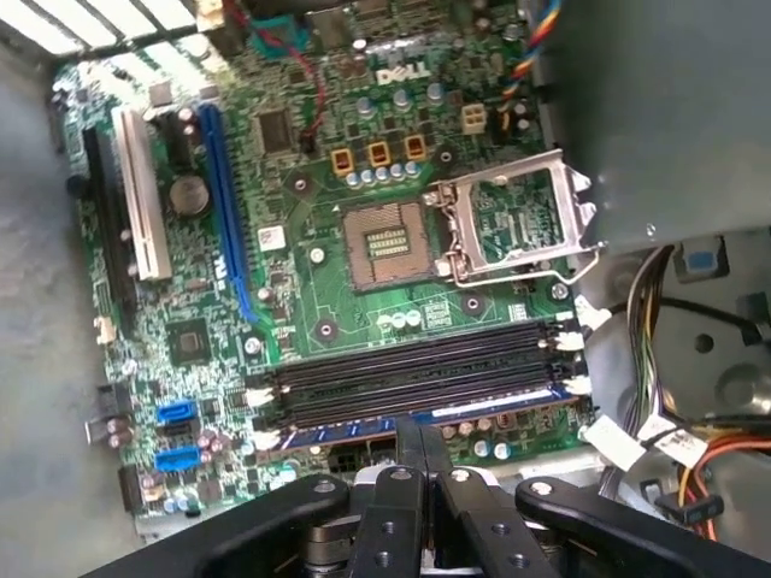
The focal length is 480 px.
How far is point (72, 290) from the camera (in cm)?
24.1
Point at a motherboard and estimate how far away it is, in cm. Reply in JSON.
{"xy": [330, 237], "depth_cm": 24.2}
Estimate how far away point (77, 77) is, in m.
0.25
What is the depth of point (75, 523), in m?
0.22
